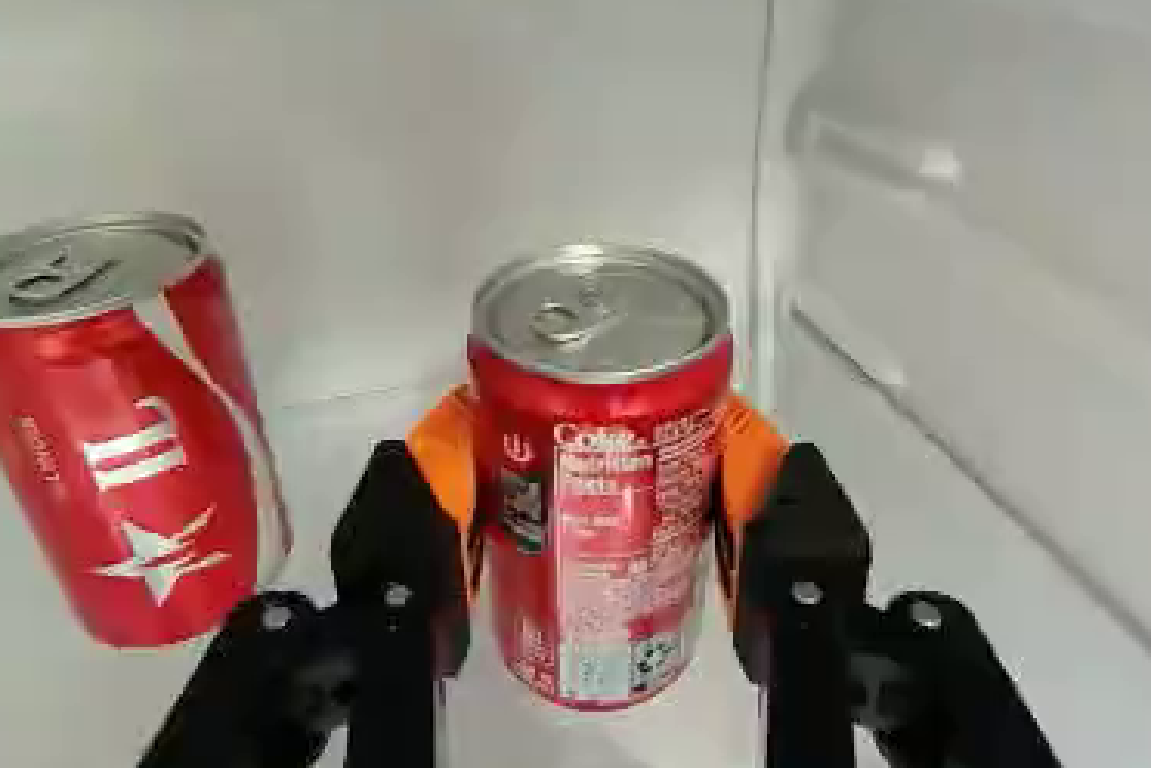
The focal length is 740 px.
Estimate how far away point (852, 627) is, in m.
0.125
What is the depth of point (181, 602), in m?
0.176
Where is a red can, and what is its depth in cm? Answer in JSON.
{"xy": [88, 329], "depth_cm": 14.8}
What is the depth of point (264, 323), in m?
0.298
